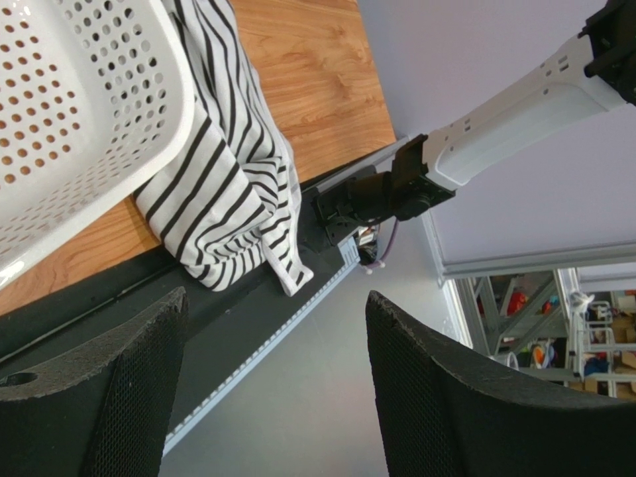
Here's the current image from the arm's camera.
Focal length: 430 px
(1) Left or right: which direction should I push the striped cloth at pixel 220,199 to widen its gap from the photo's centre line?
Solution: left
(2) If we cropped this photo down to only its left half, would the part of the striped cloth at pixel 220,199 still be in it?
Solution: yes
